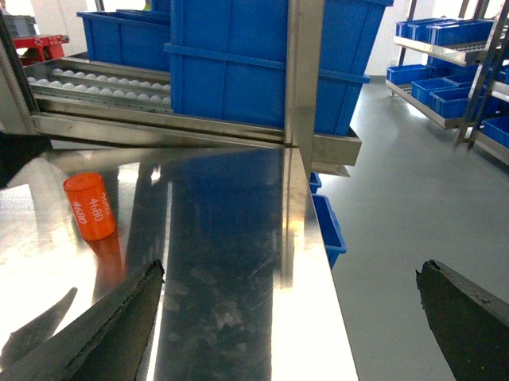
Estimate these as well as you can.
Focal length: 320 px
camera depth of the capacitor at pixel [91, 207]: 16.4in
